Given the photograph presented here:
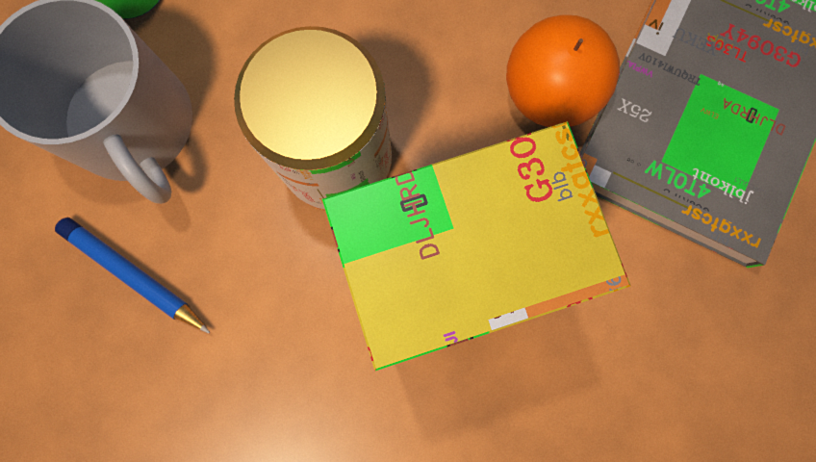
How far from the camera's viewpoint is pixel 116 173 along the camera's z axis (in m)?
0.367

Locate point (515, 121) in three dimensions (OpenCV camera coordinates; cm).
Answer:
(7.3, -7.4, 39.0)

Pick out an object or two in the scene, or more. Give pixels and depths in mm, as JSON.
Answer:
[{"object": "mug", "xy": [84, 84], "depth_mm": 391}, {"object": "box", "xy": [473, 244], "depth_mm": 216}]

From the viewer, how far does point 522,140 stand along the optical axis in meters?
0.223

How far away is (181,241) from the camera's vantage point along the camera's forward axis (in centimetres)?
37.8

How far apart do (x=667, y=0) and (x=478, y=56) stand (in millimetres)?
129

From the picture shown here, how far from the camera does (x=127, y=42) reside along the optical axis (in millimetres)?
364

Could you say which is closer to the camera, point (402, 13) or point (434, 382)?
point (434, 382)

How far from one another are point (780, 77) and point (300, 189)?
316 millimetres

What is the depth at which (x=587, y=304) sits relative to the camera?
14.59 inches

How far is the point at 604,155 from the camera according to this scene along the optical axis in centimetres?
36.6

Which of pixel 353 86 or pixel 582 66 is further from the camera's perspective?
pixel 582 66

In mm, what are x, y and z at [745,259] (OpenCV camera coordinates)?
(215, 18, 368)

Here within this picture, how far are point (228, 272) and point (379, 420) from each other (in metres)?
0.135

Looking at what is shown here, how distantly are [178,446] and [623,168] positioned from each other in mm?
328

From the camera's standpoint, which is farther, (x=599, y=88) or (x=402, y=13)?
(x=402, y=13)

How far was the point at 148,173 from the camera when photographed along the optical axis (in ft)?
1.186

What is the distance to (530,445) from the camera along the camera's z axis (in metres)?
0.357
